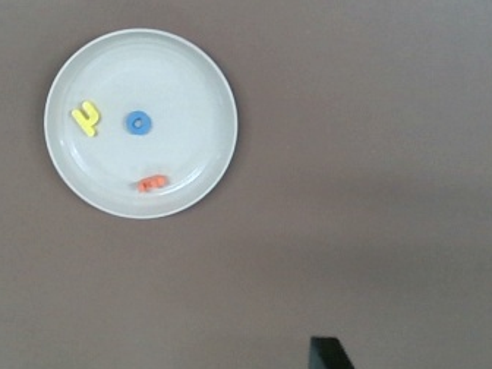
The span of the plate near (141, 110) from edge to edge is 0.20 metres.
